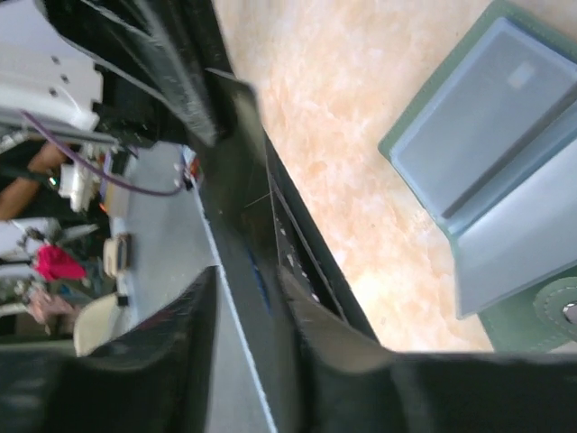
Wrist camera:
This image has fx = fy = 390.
The green cover at pixel x=500, y=320 sideways from the fingers: how far in cm? Use a full sentence.
Answer:
The arm's lateral step to align the jaws with the green cover at pixel x=500, y=320 is 11.6 cm right.
what depth is the green cover at pixel x=500, y=320 at
Answer in cm. Use a full sentence.
Answer:
By my estimate, the green cover at pixel x=500, y=320 is 17.7 cm from the camera.
